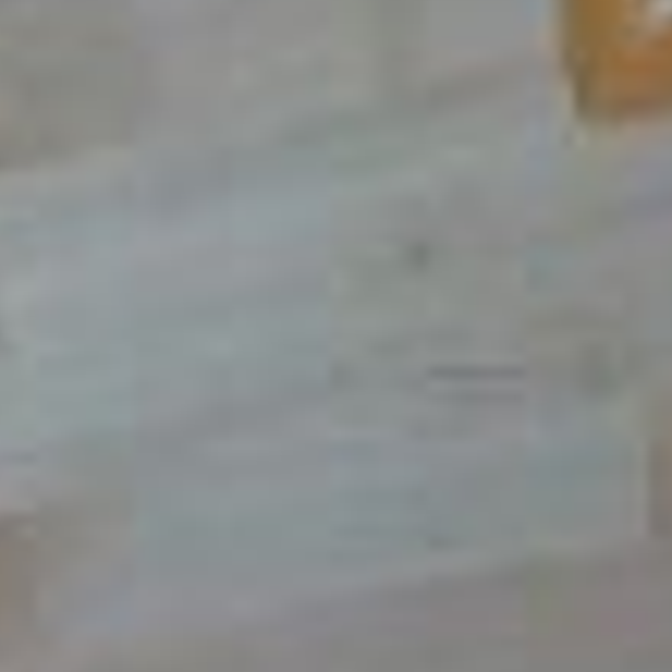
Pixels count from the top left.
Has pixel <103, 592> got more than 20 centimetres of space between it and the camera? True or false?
true
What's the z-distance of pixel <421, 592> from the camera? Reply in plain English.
The distance between the lens and pixel <421, 592> is 40 centimetres.
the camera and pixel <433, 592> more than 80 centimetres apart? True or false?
false
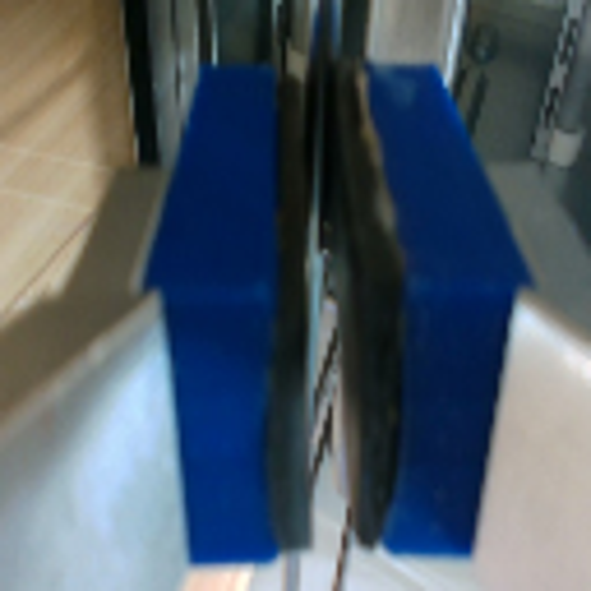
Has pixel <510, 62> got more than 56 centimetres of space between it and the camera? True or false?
false
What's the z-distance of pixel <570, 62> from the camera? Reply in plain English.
The distance between the lens and pixel <570, 62> is 28 centimetres.
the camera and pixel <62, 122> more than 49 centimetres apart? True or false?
false
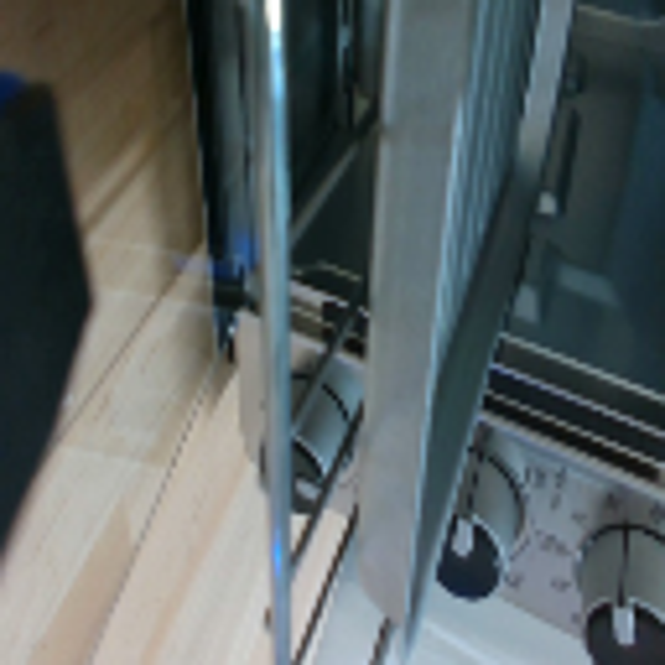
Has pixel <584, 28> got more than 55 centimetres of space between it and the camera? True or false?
false
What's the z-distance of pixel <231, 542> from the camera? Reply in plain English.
The distance between the lens and pixel <231, 542> is 35 centimetres.
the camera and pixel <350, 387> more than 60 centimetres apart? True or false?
false
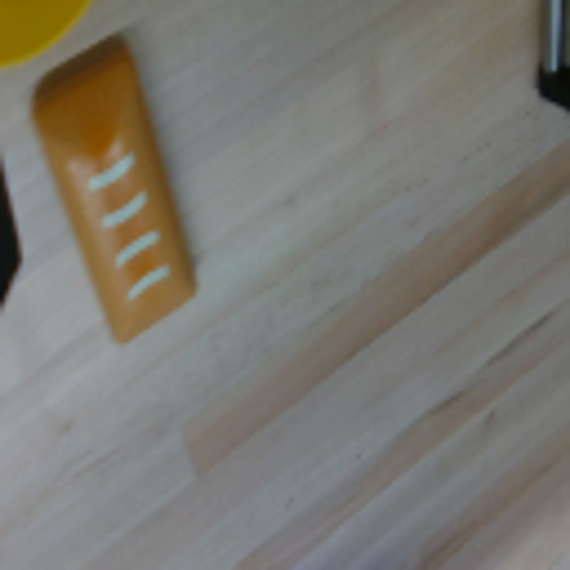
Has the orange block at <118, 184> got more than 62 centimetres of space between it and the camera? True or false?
false
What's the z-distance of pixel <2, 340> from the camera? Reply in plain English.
The distance between the lens and pixel <2, 340> is 29 centimetres.
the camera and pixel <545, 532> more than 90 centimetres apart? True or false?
false
